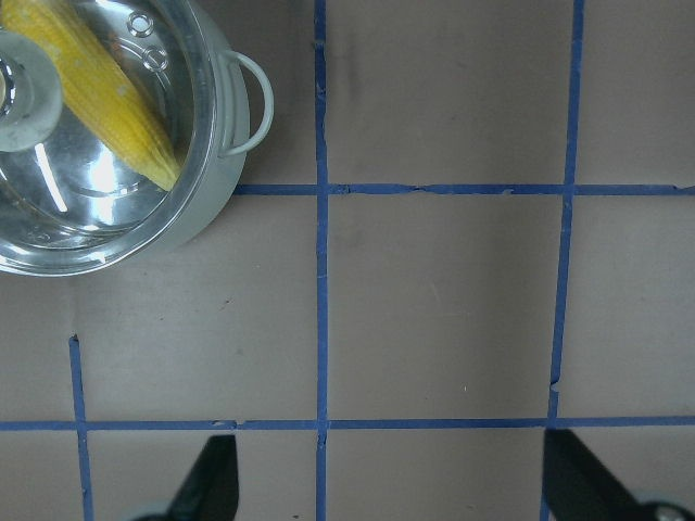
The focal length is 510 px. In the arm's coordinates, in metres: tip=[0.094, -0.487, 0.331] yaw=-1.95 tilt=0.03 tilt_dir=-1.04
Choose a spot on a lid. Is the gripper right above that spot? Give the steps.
Lid: pixel (65, 186)
Spot straight below the gripper: (357, 289)
Error right in the picture: about -0.249 m
Error up in the picture: about 0.102 m
Picture right, in the arm's axes = (cos(yaw), sin(yaw)) = (cos(-1.95), sin(-1.95)) = (-0.370, -0.929)
Picture up, in the arm's axes = (-sin(yaw), cos(yaw)) = (0.929, -0.370)
Move = error right * picture right + error up * picture up = -0.249 * (-0.370, -0.929) + 0.102 * (0.929, -0.370) = (0.187, 0.194) m
New position = tip + move = (0.094, -0.487) + (0.187, 0.194) = (0.281, -0.293) m
Distance to move = sqrt(0.187^2 + 0.194^2) = 0.269 m
Lined up (within 0.02 m)? 0.269 >= 0.02, so no
